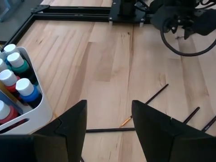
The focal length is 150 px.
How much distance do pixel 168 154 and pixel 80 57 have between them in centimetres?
39.8

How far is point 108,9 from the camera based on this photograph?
1.839 ft

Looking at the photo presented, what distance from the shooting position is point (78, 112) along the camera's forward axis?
8.2 centimetres

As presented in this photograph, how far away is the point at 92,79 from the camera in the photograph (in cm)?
38.2

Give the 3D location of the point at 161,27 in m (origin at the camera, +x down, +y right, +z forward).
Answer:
(-0.129, 0.127, 0.360)

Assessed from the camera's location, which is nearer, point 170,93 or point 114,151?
point 114,151

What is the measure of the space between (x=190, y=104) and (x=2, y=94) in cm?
38.7

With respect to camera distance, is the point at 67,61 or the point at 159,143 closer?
the point at 159,143

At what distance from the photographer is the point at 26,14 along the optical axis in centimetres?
224.2

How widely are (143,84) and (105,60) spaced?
129mm

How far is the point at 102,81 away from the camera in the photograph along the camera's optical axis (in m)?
0.380

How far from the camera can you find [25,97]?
261 millimetres

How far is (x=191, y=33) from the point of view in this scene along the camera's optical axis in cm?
39.4

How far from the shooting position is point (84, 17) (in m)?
0.541

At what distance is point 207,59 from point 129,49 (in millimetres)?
212

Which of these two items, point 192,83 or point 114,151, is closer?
point 114,151

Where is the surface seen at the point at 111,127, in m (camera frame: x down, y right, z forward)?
(0.099, 0.007, 0.306)

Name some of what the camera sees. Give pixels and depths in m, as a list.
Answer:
- white tray (37, 112): 0.261 m
